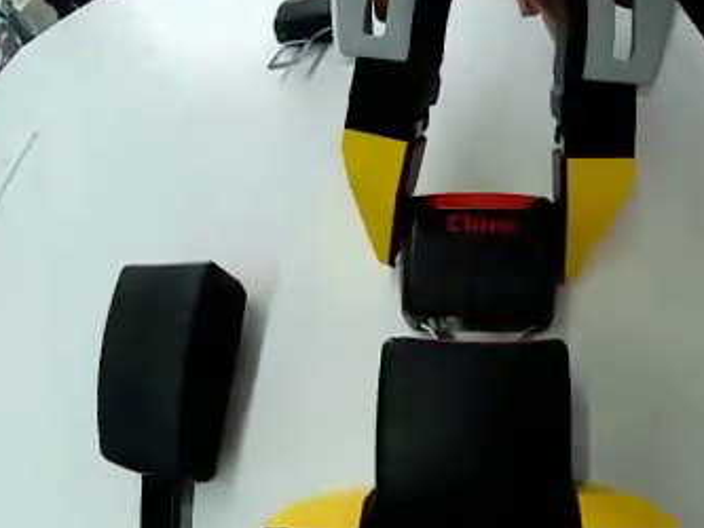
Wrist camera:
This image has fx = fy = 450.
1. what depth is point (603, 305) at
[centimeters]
I'd estimate 13.4 centimeters.
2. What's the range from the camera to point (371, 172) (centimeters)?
Its depth is about 13.6 centimeters.
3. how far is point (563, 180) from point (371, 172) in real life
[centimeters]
Best guess: 5.8 centimeters.
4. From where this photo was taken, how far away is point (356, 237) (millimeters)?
Looks like 175 millimeters.
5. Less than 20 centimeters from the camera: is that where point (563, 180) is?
Yep.
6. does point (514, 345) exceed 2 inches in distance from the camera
Yep.
